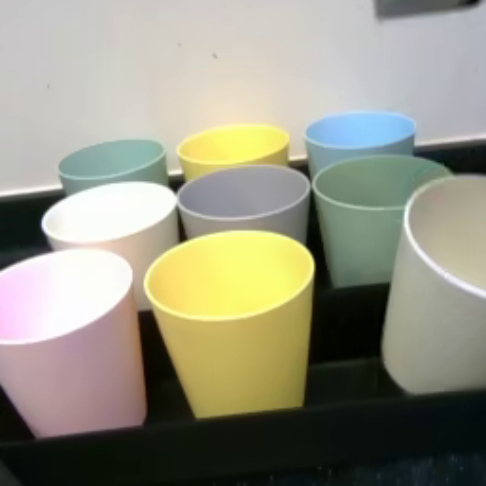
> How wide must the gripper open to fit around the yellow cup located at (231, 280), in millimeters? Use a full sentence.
The yellow cup located at (231, 280) measures 65 mm across.
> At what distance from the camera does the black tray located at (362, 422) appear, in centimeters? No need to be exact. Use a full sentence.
Looking through the camera, the black tray located at (362, 422) is about 27 cm away.
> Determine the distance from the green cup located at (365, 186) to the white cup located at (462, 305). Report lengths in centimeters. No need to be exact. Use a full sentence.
distance from the green cup located at (365, 186) to the white cup located at (462, 305) is roughly 15 cm
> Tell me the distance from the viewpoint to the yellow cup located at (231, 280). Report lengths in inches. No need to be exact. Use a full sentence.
The camera sees the yellow cup located at (231, 280) at a depth of 12 in.
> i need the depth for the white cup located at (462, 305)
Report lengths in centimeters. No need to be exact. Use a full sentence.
From where the picture was taken, the white cup located at (462, 305) is about 24 cm away.
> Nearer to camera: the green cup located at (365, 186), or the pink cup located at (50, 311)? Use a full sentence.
Of the green cup located at (365, 186) and the pink cup located at (50, 311), the shallower in depth is the pink cup.
